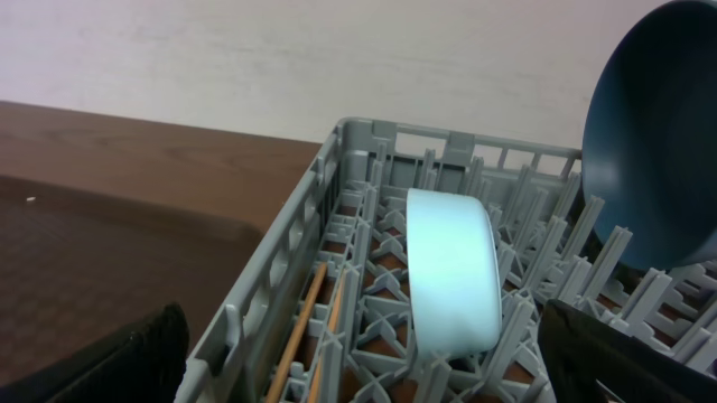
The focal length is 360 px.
- How far off is pixel x=123, y=216 from whoever took this picture?
- Its depth is about 39.0 centimeters.
- Find the distance between pixel x=401, y=48 and pixel x=123, y=216.
- Roughly 41.7 centimeters in a straight line.
- Given pixel x=178, y=35 and pixel x=261, y=373, return the one farther from the camera.
- Pixel x=178, y=35 is deeper.
- Please report the distance between the lens and pixel x=247, y=223.
- Maybe 39.8 centimeters.
- What is the distance between pixel x=556, y=21 and pixel x=247, y=223, measured point to point?
- It comes to 47.5 centimeters.
